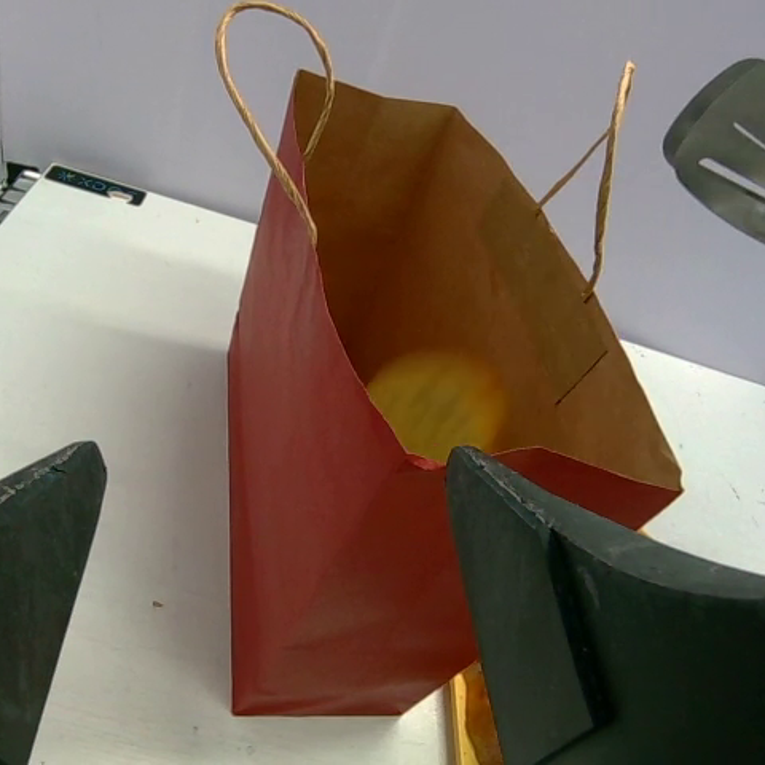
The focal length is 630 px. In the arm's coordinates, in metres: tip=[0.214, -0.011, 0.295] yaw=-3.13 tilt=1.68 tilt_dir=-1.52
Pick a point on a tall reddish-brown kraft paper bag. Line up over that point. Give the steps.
Tall reddish-brown kraft paper bag: at (435, 254)
Going straight down, the gripper lands: below the image
Offset right in the image ≈ 0.135 m
Offset up in the image ≈ 0.290 m
Image right, in the arm's axes = (cos(yaw), sin(yaw)) = (cos(-3.13), sin(-3.13)) = (-1.000, -0.012)
Image up, in the arm's axes = (-sin(yaw), cos(yaw)) = (0.012, -1.000)
Move = offset right × image right + offset up × image up = 0.135 × (-1.000, -0.012) + 0.290 × (0.012, -1.000) = (-0.132, -0.292) m
New position = tip + move = (0.214, -0.011) + (-0.132, -0.292) = (0.082, -0.303) m
Length of the move = √((-0.132)² + (-0.292)²) = 0.320 m
Already lined up (within 0.02 m)? 0.320 ≥ 0.02, so no
